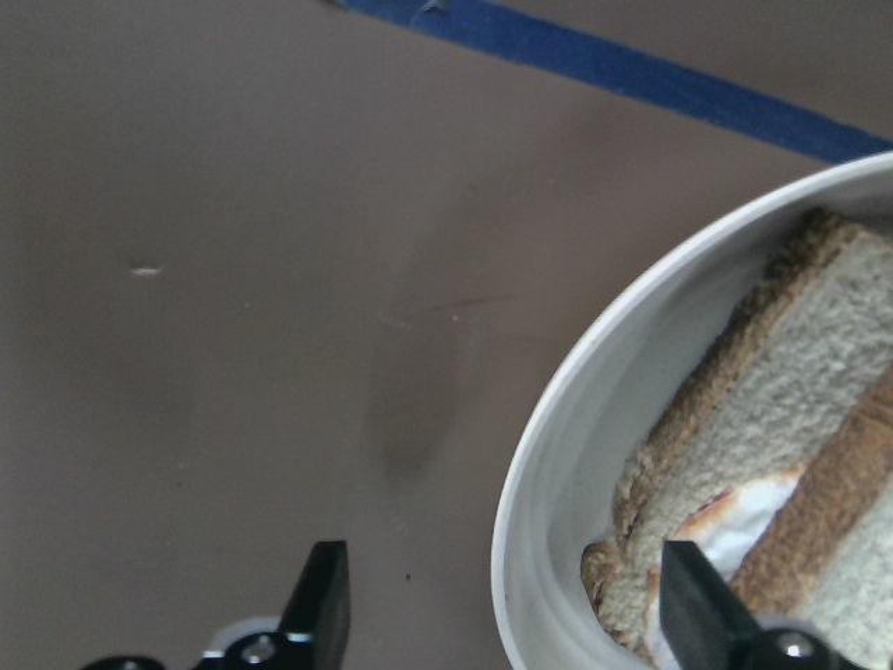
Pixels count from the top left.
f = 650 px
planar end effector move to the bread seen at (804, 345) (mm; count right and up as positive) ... (72, 56)
